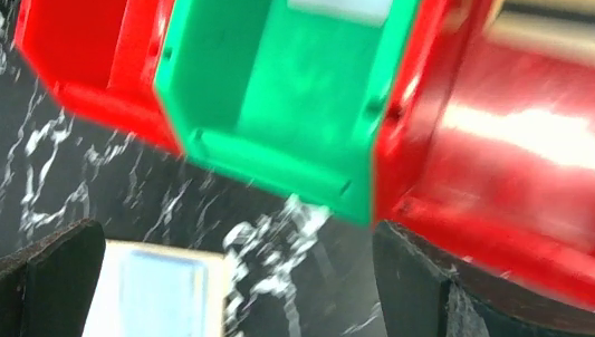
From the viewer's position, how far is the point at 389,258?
0.359 feet

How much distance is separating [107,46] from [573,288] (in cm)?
32.3

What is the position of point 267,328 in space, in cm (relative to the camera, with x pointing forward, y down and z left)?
(30.8, 10.3, 2.0)

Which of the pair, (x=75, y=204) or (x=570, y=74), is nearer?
(x=570, y=74)

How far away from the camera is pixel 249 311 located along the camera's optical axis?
1.028ft

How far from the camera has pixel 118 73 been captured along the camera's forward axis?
1.162ft

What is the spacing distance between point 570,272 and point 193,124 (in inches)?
7.72

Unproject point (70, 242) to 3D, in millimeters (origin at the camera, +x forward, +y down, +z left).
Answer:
(115, 18, 56)

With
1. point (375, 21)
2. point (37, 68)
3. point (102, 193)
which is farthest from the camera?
point (102, 193)

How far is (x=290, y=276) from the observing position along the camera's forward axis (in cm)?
30.1

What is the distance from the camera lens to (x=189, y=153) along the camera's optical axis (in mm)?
282

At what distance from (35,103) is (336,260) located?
0.958 ft

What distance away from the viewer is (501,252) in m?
0.217

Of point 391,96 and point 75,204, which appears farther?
point 75,204

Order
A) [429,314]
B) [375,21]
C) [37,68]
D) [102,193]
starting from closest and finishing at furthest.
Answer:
[429,314]
[375,21]
[37,68]
[102,193]

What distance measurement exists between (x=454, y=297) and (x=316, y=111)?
0.211 meters

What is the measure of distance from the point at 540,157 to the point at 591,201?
0.097 ft

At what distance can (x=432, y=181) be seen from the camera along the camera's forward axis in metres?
0.266

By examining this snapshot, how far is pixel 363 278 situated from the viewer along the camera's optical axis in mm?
284

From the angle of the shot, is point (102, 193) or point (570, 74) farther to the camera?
point (102, 193)

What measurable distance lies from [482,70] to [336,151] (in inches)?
3.44

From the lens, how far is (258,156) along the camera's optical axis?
25.8cm

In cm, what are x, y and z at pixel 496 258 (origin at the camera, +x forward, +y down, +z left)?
(22.0, 4.0, -8.7)
